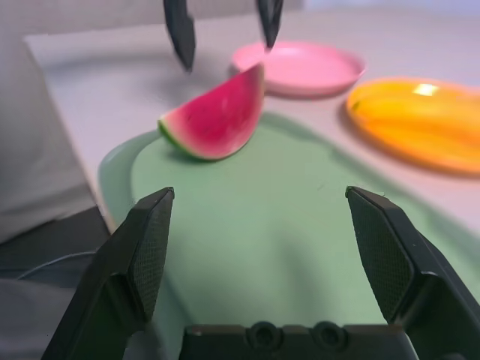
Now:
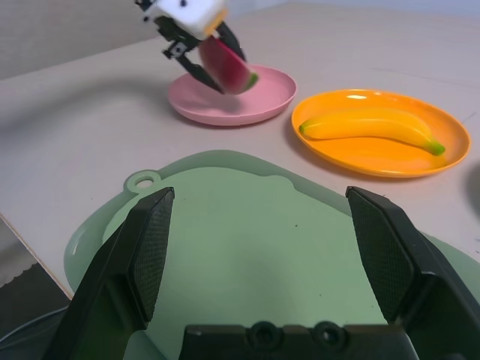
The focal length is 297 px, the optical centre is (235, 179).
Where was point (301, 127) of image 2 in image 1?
[355, 105]
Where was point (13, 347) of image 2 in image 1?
[59, 271]
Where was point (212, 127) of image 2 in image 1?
[266, 95]
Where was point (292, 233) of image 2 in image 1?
[313, 197]
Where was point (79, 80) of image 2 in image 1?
[158, 39]
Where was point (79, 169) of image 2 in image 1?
[134, 105]
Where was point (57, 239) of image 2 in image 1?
[97, 153]
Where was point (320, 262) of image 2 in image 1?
[334, 229]
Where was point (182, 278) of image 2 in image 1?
[192, 208]
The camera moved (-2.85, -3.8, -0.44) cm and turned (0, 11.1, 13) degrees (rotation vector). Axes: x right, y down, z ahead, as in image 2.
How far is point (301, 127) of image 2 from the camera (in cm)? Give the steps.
Same point in image 1: (355, 105)
Lens distortion: small
Corrected for the turn = (355, 105) rotated by (0, -11.1, -13) degrees = (274, 91)
Disparity in y = 91 - 127 = -36 px
Pixels from centre = 91 - 179 = -88 px
Depth = (focal length * move down - pixels from centre * move ahead) / disparity = (297 * (-3.8) - (-88) * (-0.44)) / (-36) = (-1128.6 - 38.72) / (-36) = -1167.32 / (-36) = 32.4 cm
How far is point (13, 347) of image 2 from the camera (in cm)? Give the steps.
Same point in image 1: (59, 271)
Lens distortion: small
Corrected for the turn = (59, 271) rotated by (0, -11.1, -13) degrees = (1, 334)
Disparity in y = 334 - 347 = -13 px
Pixels from centre = 334 - 179 = 155 px
Depth = (focal length * move down - pixels from centre * move ahead) / disparity = (297 * (-3.8) - 155 * (-0.44)) / (-13) = (-1128.6 - (-68.2)) / (-13) = -1060.4 / (-13) = 81.6 cm
